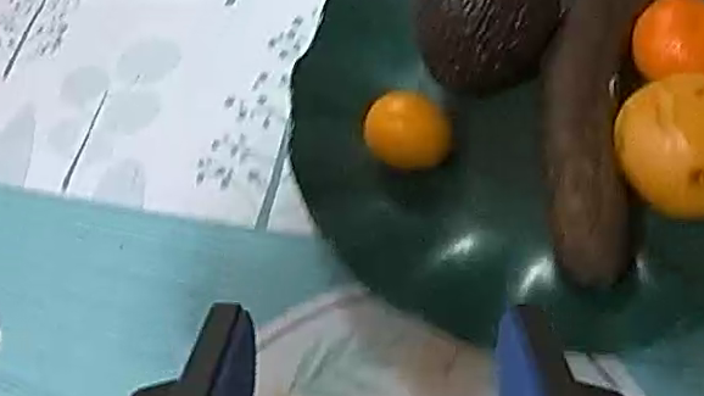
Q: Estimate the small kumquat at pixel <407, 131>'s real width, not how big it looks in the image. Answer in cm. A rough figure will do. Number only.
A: 4
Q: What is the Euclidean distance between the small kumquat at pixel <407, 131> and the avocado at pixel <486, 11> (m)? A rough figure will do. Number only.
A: 0.06
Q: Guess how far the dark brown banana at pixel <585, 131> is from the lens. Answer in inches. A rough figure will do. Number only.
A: 11
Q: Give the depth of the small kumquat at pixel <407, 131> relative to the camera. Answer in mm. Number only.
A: 300
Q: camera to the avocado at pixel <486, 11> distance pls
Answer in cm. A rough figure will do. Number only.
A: 29
